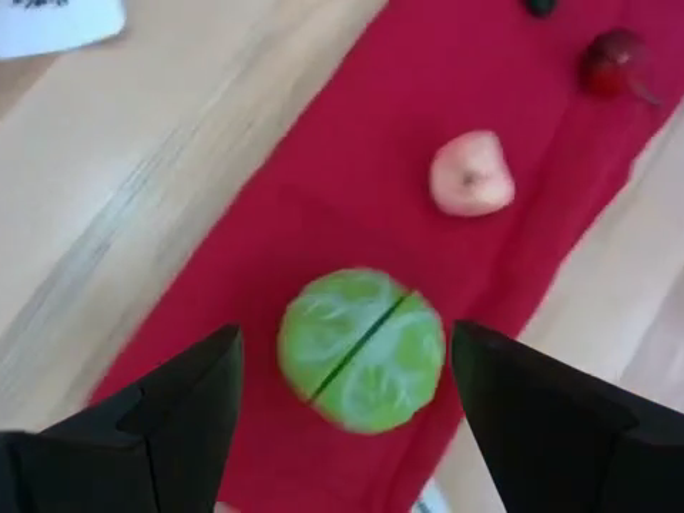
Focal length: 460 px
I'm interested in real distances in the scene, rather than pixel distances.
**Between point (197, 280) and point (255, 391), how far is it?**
approximately 4.3 cm

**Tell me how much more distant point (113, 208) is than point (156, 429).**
approximately 9.5 cm

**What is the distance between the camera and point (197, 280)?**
approximately 15.9 cm

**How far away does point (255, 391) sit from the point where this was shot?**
approximately 15.3 cm

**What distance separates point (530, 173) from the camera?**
approximately 19.8 cm

